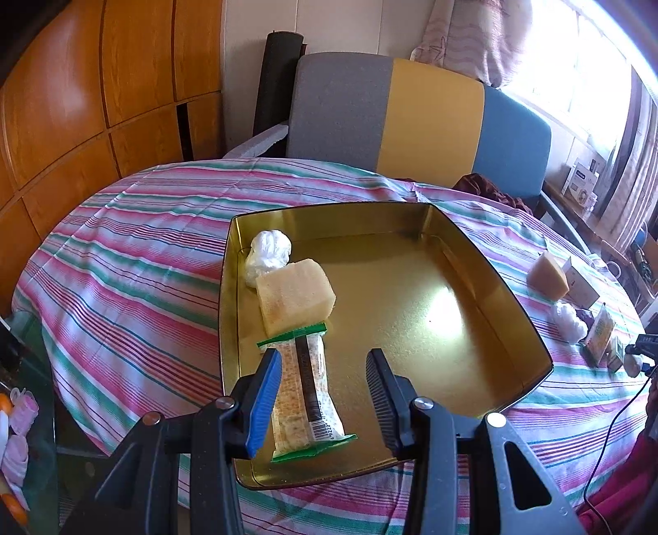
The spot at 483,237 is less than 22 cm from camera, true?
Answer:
no
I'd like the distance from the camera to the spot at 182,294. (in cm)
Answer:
26.2
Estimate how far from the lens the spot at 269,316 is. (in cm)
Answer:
21.2
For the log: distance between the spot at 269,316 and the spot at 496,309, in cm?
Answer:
23.9
